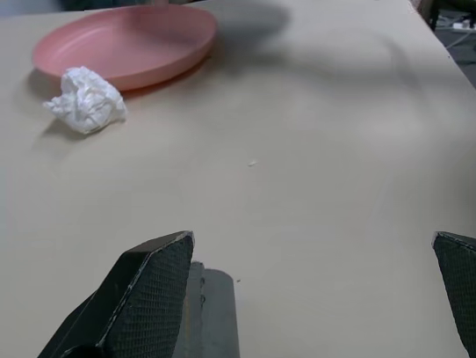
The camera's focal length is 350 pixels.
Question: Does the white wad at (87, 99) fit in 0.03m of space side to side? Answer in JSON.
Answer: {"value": false}

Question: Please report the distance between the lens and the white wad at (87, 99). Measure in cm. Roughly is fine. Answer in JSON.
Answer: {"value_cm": 28}

